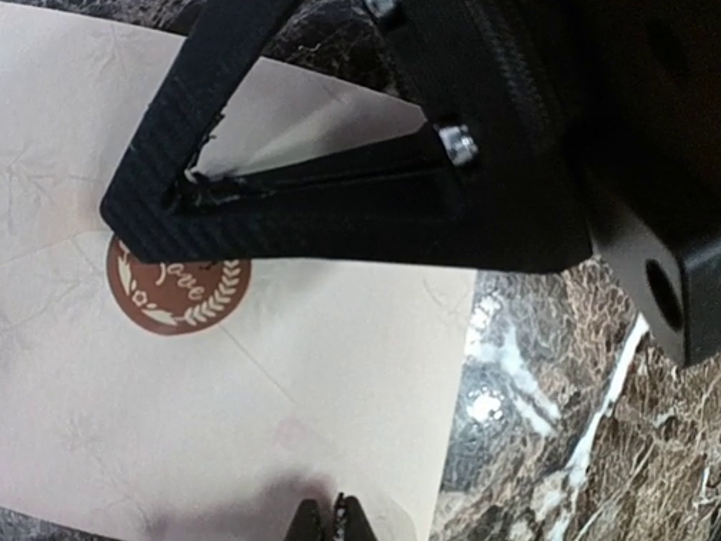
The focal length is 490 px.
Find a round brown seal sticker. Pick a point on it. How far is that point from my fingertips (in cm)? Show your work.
Where the fingertips would meet: pixel (330, 517), depth ≈ 9.2 cm
Round brown seal sticker: pixel (170, 299), depth ≈ 9.5 cm
Forward = object depth − fingertip depth = 9.5 − 9.2 = 0.3 cm
Right of the fingertips ≈ -3.2 cm
Down from the fingertips ≈ -4.6 cm
Total distance = √(forward² + right² + down²) = √(0.3² + (-3.2)² + (-4.6)²) = 5.6 cm
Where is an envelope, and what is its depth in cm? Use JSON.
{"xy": [76, 384], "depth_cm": 8.8}
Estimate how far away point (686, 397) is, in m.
0.128
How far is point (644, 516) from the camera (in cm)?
11.8
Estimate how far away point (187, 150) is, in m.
0.072
